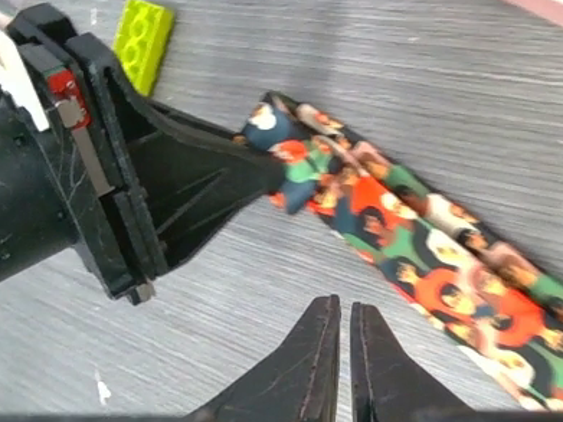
From where this photo was taken, how far away is the surface at (516, 304)? In centimeters, please. Round it. Format: JSON
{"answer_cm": 25}

What's the z-distance of the surface at (470, 329) from the camera? In centimeters, please. Round it. Format: JSON
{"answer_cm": 26}

Depth check: is the surface at (497, 154) in front of the surface at (336, 12) from the camera's point of view? Format: JSON
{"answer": true}

Which is closer to where the photo was taken from, the surface at (156, 314) or the surface at (3, 66)? Format: JSON
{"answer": "surface at (3, 66)"}

What distance separates the surface at (336, 12) from the surface at (470, 329)? In centimeters, please. Round it. Format: JSON
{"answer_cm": 17}

